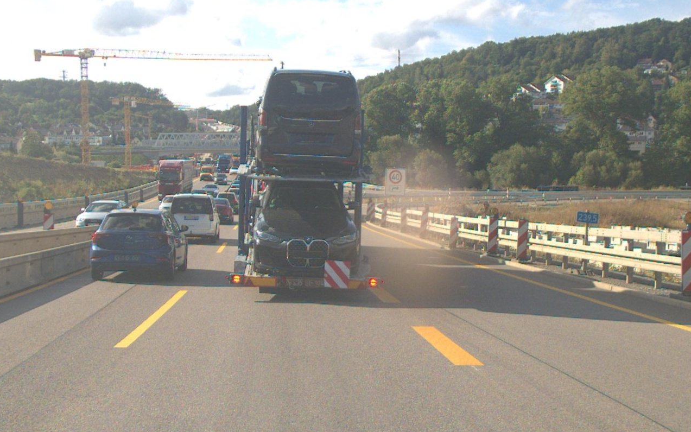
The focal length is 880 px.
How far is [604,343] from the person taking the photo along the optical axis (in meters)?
10.5

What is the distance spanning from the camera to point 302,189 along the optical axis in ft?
53.7

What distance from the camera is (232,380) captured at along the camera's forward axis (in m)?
7.87

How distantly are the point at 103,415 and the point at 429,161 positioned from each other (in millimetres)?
47370

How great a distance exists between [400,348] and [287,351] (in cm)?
135

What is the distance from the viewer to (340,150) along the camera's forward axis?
1503 cm

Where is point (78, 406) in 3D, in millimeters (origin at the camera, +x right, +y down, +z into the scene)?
(-2125, 1441, 6908)

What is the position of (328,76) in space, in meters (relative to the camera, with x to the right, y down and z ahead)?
(-0.29, -2.28, 14.97)

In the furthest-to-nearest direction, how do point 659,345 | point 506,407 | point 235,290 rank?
1. point 235,290
2. point 659,345
3. point 506,407

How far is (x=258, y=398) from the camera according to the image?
7206 millimetres

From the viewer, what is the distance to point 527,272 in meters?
21.9

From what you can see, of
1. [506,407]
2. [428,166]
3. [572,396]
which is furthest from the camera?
[428,166]

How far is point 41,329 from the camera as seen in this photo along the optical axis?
35.6 ft

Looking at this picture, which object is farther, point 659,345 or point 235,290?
point 235,290

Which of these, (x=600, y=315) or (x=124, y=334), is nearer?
(x=124, y=334)

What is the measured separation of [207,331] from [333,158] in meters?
4.96

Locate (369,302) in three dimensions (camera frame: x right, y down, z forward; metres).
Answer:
(0.39, 1.36, 14.48)

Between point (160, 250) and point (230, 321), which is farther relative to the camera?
point (160, 250)

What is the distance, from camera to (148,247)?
57.0ft

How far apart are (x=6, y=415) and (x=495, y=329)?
22.4 feet

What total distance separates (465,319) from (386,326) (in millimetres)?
1506

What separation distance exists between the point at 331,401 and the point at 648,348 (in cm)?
477

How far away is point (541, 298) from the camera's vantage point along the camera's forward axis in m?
15.8
